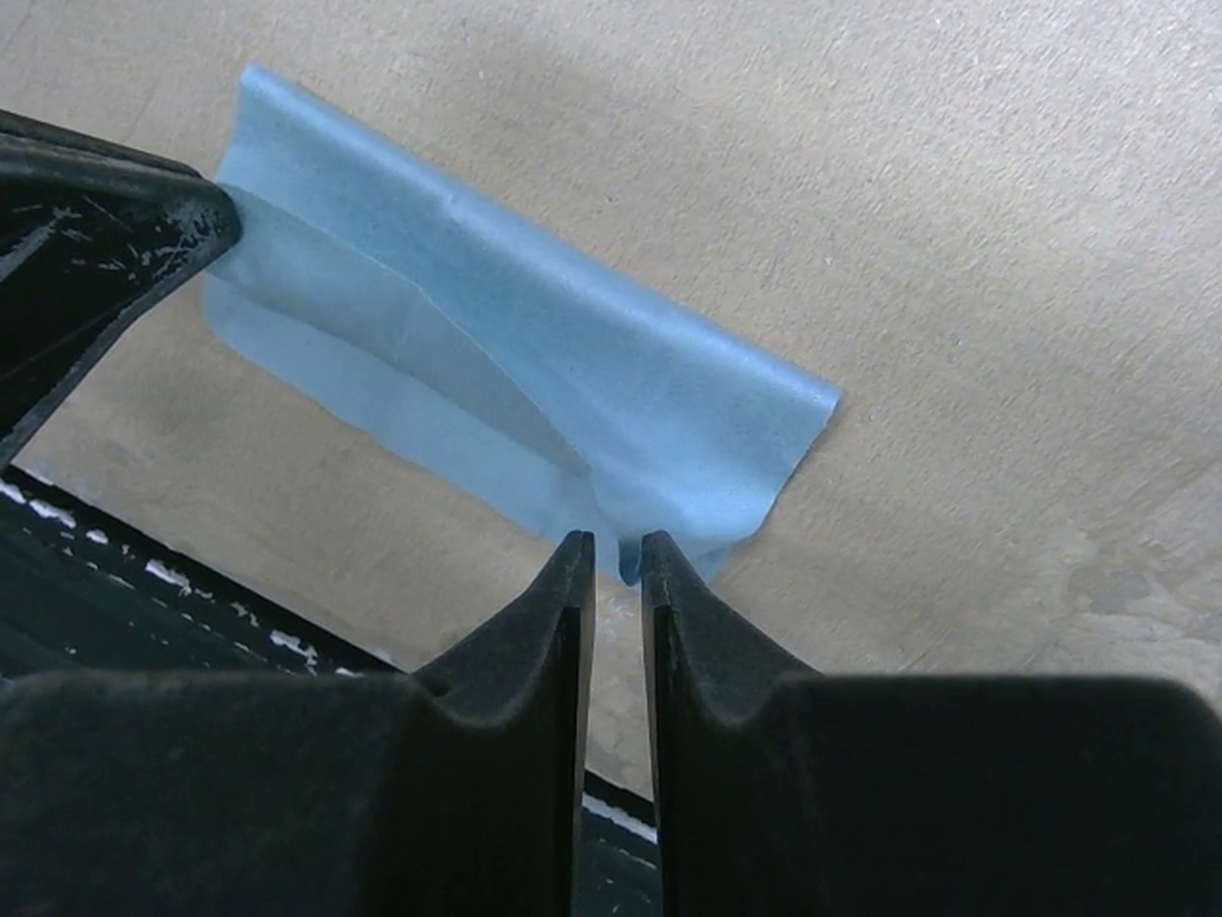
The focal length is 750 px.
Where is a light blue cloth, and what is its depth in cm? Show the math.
Location: (499, 358)
Edge pixels: (416, 462), (544, 232)
Size in the image = sqrt((544 - 416)**2 + (462 - 232)**2) = 263 px
True size ~ 6.2 cm
Depth = focal length * true size / size in the image = 750 * 6.2 / 263 = 17.7 cm
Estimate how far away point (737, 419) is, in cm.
16.1
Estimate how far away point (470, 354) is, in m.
0.168
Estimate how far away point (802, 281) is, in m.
0.154
